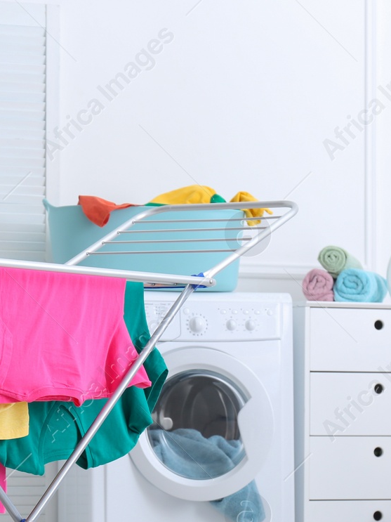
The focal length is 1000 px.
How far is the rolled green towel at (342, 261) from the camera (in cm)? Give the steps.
Opposite edges: (317, 256), (362, 268)
Physical span ≈ 15.6 cm
Span in the image = √((362 - 317)² + (268 - 256)²) = 47 px
Depth = focal length · physical span / span in the image = 1000 · 15.6 / 47 = 331.9 cm
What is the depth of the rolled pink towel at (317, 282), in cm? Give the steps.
Opposite edges: (317, 268), (317, 300)
Physical span ≈ 11.0 cm
Span in the image = 300 - 268 = 32 px
Depth = focal length · physical span / span in the image = 1000 · 11.0 / 32 = 343.8 cm
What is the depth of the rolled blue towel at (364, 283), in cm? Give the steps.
Opposite edges: (333, 287), (388, 288)
Physical span ≈ 18.2 cm
Span in the image = √((388 - 333)² + (288 - 287)²) = 55 px
Depth = focal length · physical span / span in the image = 1000 · 18.2 / 55 = 330.9 cm
